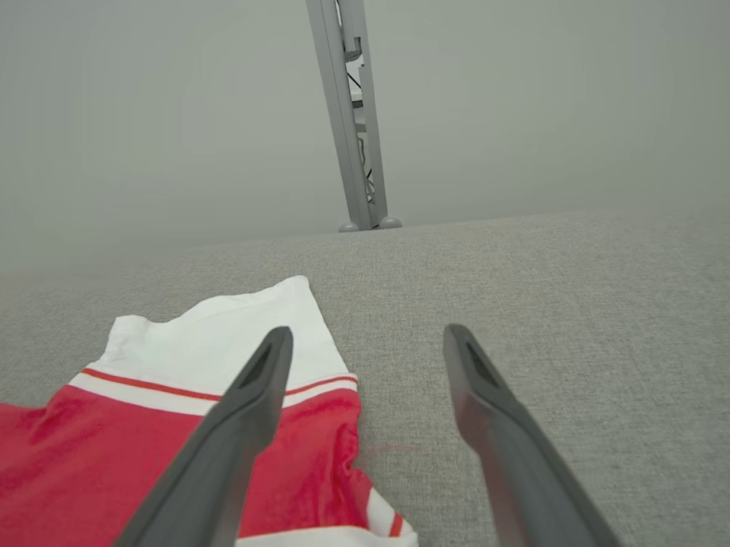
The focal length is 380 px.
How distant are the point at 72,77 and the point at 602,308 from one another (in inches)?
29.03

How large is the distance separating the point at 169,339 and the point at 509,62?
0.527m

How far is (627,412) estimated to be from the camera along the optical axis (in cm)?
16.1

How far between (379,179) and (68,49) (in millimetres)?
486

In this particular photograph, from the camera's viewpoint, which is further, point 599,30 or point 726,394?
point 599,30

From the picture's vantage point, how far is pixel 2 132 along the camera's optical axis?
0.618 metres

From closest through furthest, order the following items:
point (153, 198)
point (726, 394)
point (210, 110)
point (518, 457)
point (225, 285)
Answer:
1. point (518, 457)
2. point (726, 394)
3. point (225, 285)
4. point (210, 110)
5. point (153, 198)

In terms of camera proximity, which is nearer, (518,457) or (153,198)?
(518,457)

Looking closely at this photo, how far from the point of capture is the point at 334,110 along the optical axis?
1.867ft

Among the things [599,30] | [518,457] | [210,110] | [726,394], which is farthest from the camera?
[210,110]

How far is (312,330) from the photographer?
22.8 centimetres

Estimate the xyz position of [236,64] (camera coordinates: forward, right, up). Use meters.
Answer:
(0.541, -0.179, 0.289)

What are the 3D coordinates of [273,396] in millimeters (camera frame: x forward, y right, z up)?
(84, -21, -28)

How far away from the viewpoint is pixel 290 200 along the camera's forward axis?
2.114 ft

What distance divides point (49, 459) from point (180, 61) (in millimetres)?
545

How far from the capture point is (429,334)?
0.217 metres

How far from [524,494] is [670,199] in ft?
2.305

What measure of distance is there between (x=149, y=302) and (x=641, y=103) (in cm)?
63.9

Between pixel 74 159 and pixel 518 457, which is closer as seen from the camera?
pixel 518 457

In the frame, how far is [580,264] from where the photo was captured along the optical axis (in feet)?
0.869

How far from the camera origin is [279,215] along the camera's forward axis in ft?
2.161

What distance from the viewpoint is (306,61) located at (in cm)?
53.4

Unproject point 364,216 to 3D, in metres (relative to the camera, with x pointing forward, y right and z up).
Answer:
(0.661, -0.001, 0.099)
